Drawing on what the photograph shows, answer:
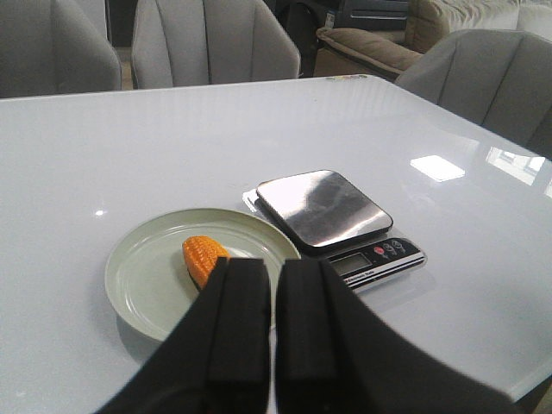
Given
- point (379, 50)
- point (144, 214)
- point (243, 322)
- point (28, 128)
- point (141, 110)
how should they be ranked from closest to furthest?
point (243, 322)
point (144, 214)
point (28, 128)
point (141, 110)
point (379, 50)

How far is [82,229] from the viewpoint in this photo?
0.497 m

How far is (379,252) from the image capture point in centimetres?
49.4

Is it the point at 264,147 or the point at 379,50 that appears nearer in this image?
the point at 264,147

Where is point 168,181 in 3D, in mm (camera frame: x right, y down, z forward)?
(-155, -9, 606)

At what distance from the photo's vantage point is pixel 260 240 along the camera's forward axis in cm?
49.8

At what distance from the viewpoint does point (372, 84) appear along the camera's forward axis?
1.102m

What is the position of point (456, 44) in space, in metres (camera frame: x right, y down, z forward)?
(0.472, -0.377, 1.120)

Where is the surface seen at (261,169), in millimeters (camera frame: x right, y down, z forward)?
(-24, -29, 666)

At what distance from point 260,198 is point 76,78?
70.7 cm

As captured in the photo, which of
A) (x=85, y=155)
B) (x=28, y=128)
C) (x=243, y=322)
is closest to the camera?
(x=243, y=322)

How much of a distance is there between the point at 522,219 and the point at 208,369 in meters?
0.680

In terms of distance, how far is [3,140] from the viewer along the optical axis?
2.121 ft

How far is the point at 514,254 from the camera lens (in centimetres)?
56.2

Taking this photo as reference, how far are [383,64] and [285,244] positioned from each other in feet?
4.764

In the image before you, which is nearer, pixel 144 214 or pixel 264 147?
pixel 144 214

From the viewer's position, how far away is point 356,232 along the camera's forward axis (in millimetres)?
498

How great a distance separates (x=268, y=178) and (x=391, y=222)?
0.670ft

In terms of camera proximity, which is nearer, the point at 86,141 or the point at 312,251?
the point at 312,251

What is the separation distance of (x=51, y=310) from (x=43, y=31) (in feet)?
2.668

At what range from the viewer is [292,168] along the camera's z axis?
0.681 m

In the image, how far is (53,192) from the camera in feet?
1.804

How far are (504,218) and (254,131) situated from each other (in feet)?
1.423
